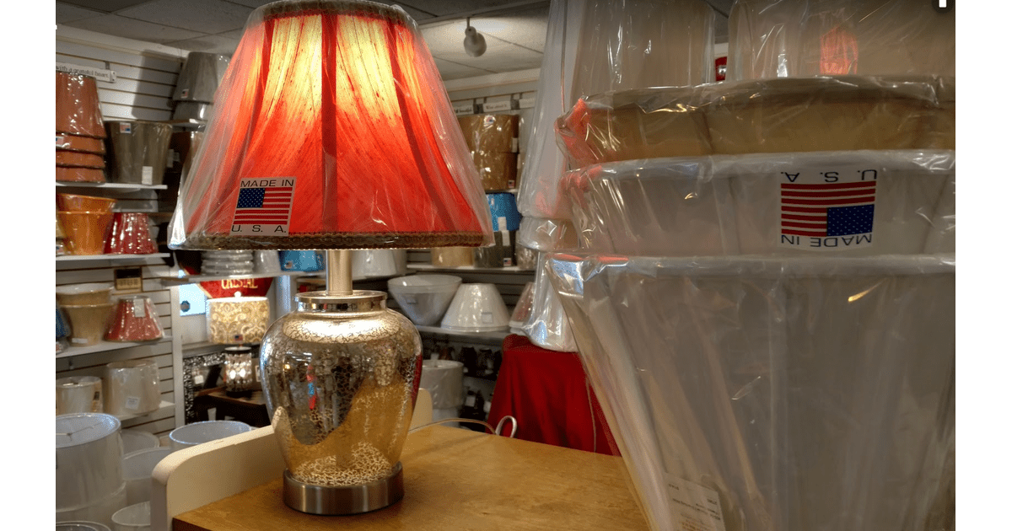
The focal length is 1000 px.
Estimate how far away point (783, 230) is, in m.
0.918
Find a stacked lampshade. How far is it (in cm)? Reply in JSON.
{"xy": [79, 130], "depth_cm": 335.0}
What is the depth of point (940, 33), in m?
1.128
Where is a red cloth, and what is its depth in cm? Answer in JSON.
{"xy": [548, 399], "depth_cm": 297.0}
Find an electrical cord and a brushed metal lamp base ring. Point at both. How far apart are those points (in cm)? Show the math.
Electrical cord: pixel (472, 421), depth ≈ 154.8 cm
Brushed metal lamp base ring: pixel (344, 495), depth ≈ 129.3 cm
Difference across the image ≈ 16.7 cm
Depth difference = 154.8 - 129.3 = 25.5 cm
Straight-line distance = sqrt(difference across the image^2 + depth difference^2) = sqrt(16.7^2 + 25.5^2) = 30.5 cm
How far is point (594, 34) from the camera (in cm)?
135.6
